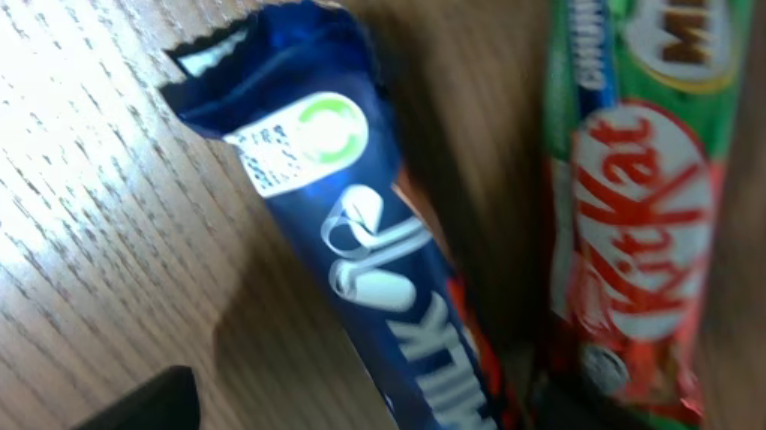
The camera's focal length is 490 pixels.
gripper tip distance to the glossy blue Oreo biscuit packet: 60 millimetres
